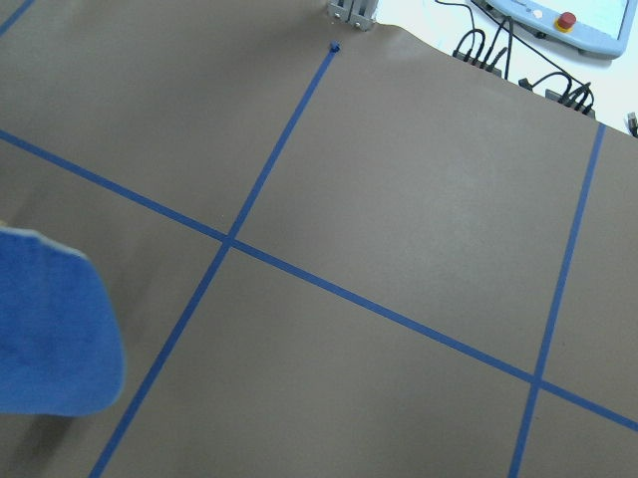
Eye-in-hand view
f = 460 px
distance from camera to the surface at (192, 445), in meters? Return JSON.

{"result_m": 0.464}

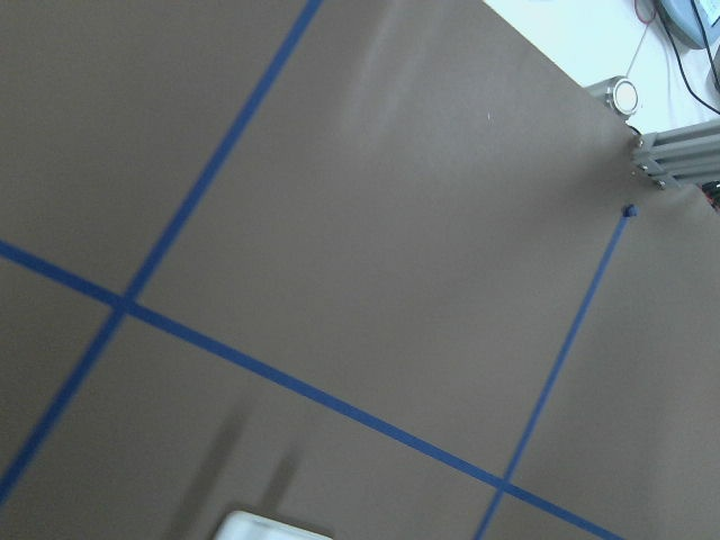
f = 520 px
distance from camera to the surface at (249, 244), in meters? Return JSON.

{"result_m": 0.414}

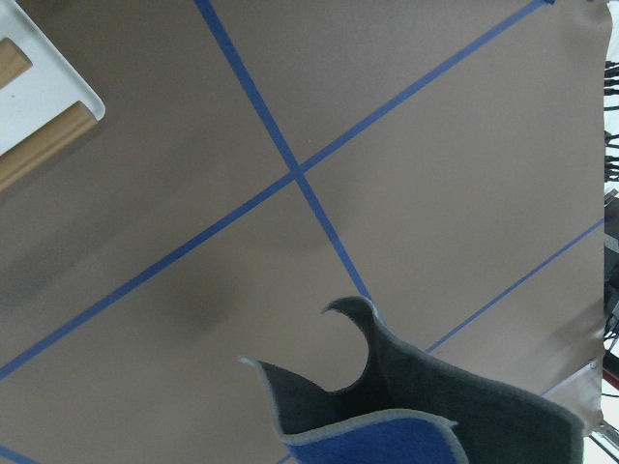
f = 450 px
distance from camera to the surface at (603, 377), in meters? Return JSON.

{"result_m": 1.077}

